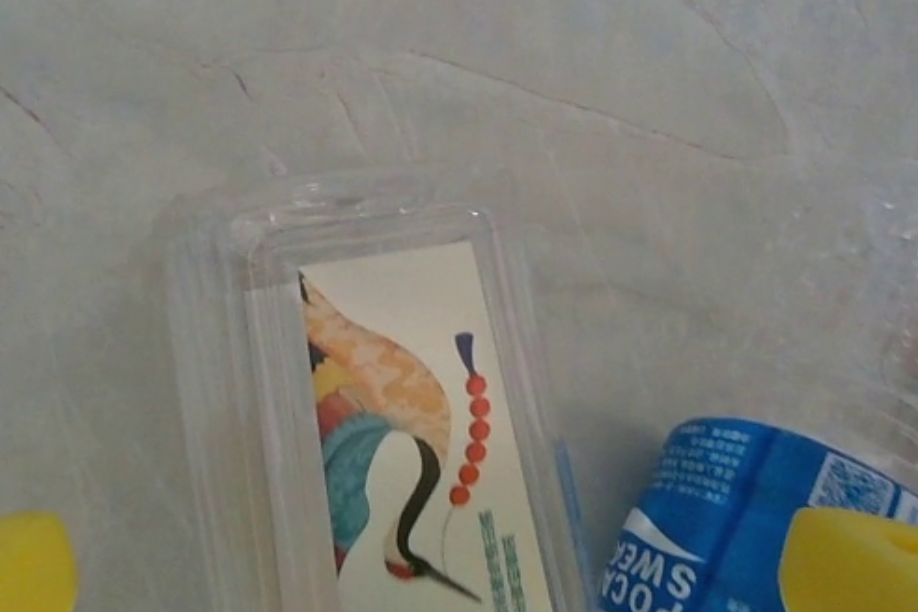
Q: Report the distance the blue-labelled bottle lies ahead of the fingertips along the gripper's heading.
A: 0.03 metres from the fingertips.
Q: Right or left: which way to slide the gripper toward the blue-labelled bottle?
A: It's right for the blue-labelled bottle.
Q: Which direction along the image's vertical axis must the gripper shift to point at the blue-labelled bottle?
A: Should be down.
